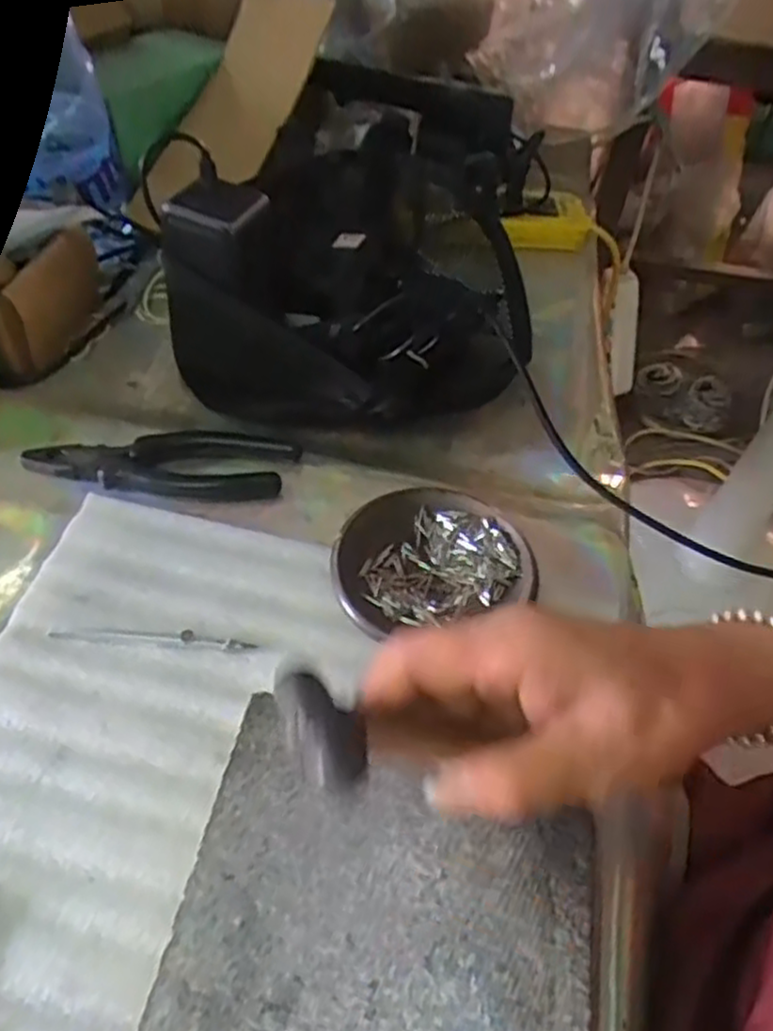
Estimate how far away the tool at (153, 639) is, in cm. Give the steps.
Opposite edges: (50, 631), (261, 646)
Actual span across the line of sight ≈ 11.3 cm
Apparent span = √((261 − 50)² + (646 − 631)²) = 212 px
Focal length ≈ 740 px
Distance = focal length × actual span / apparent span = 740 × 11.3 / 212 = 39.4 cm
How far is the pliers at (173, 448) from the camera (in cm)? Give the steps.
Opposite edges: (21, 462), (281, 478)
Actual span across the line of sight ≈ 16.4 cm
Apparent span = √((281 − 21)² + (478 − 462)²) = 260 px
Distance = focal length × actual span / apparent span = 740 × 16.4 / 260 = 46.7 cm
